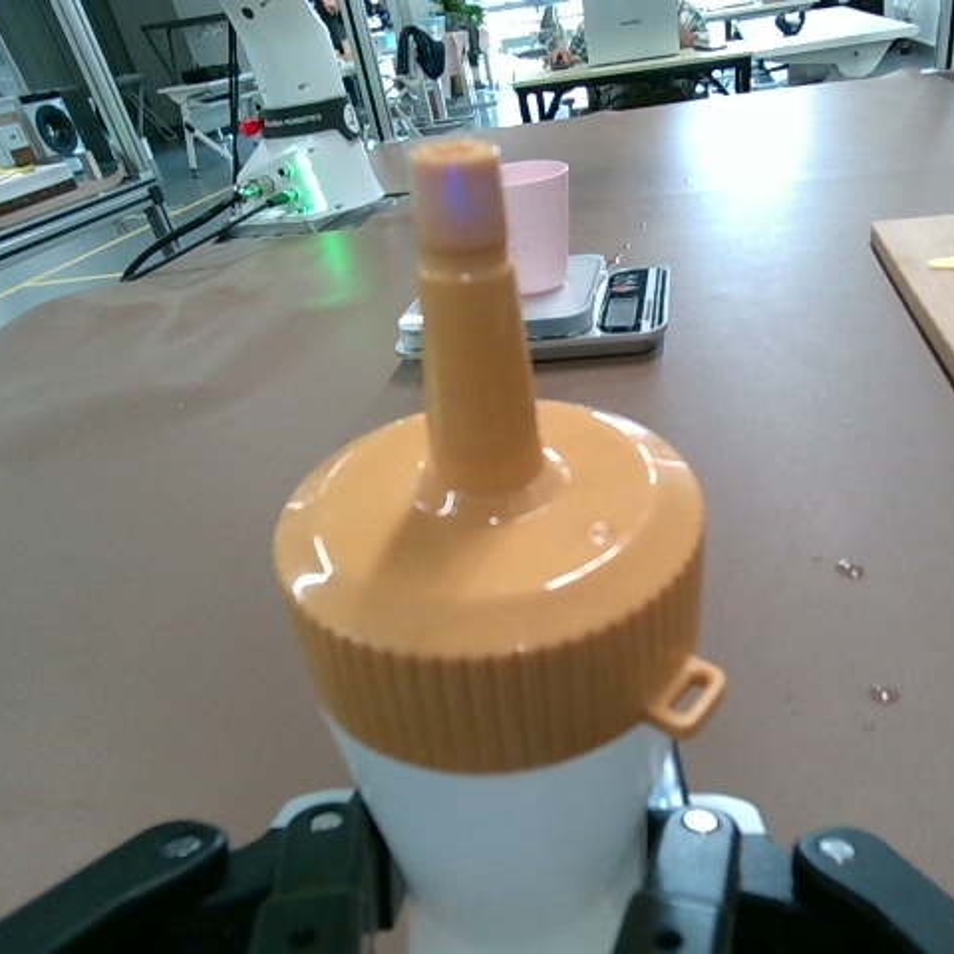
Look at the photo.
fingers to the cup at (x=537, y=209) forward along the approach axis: 39.8 centimeters.
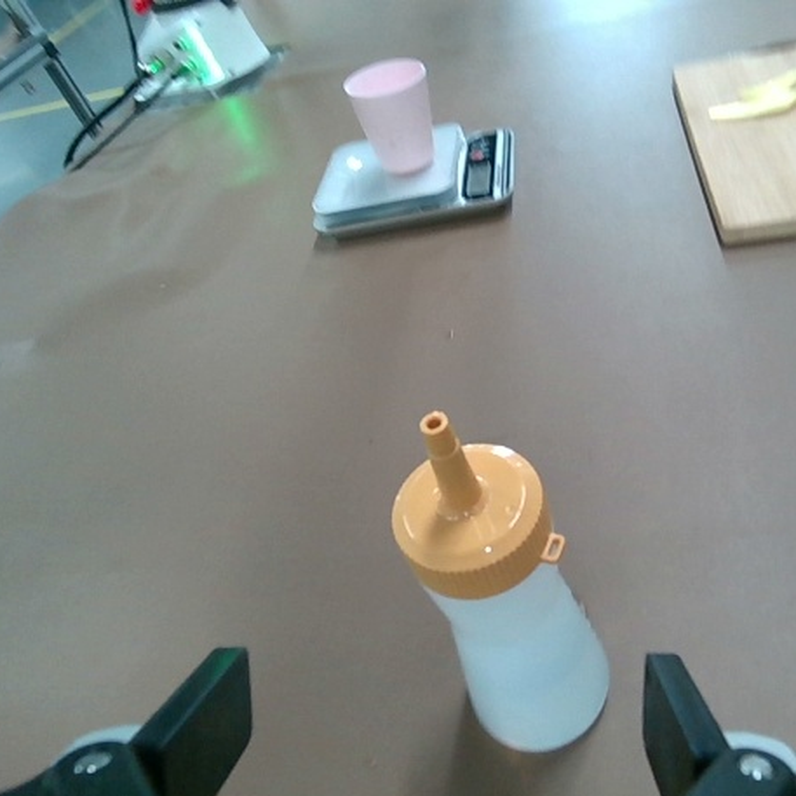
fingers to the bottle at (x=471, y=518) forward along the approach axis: 6.0 centimeters.
